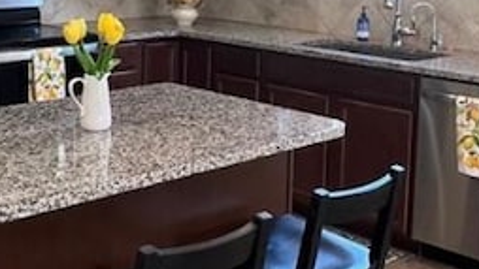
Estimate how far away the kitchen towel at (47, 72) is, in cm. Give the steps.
Endpoints: (47, 47), (47, 102)
True size ≈ 26.3 cm
Size in pixels = 102 − 47 = 55 px
Focal length ≈ 890 px
Depth = focal length × true size ÷ size in pixels = 890 × 26.3 ÷ 55 = 425.6 cm
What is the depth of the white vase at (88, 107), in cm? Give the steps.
Endpoints: (89, 75), (90, 132)
True size ≈ 15.8 cm
Size in pixels = √((90 − 89)² + (132 − 75)²) = 57 px
Depth = focal length × true size ÷ size in pixels = 890 × 15.8 ÷ 57 = 246.7 cm
